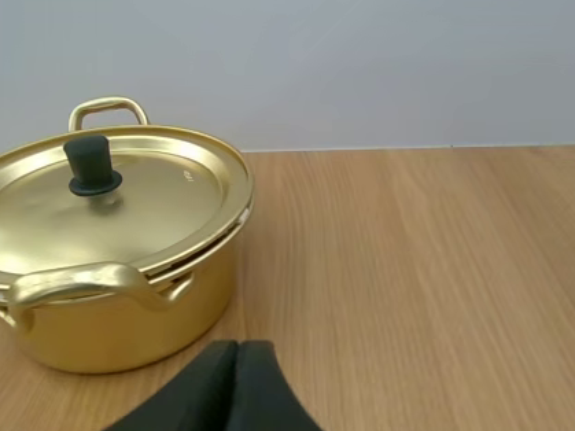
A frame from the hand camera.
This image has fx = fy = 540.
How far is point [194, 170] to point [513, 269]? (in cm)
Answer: 20.5 centimetres
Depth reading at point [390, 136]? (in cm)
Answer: 48.6 centimetres
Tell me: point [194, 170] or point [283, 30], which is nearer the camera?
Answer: Point [194, 170]
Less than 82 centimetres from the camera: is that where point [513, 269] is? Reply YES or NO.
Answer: YES
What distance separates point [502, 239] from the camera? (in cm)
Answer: 35.6 centimetres
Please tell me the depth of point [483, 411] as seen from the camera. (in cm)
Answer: 24.5 centimetres
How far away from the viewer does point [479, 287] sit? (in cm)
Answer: 31.8 centimetres
